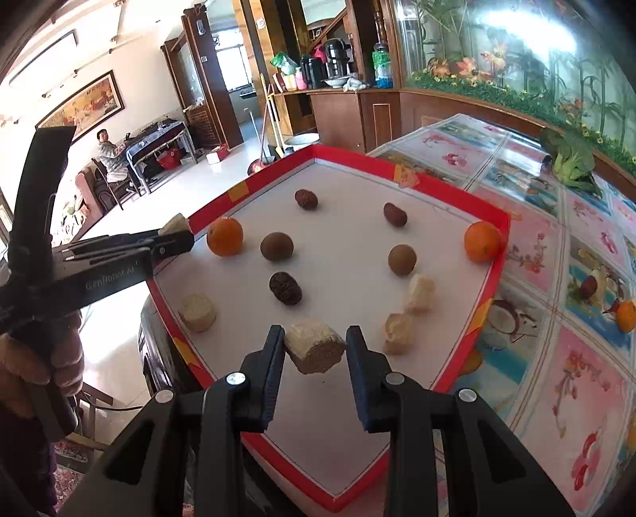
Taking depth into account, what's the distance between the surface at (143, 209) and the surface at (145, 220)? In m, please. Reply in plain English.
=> Straight-line distance, the surface at (143, 209) to the surface at (145, 220): 0.38 metres.
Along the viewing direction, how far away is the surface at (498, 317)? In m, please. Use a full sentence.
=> In camera coordinates, the surface at (498, 317) has a depth of 0.14 metres.
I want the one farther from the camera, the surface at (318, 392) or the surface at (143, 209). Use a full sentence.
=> Of the two, the surface at (318, 392) and the surface at (143, 209), the farther is the surface at (143, 209).
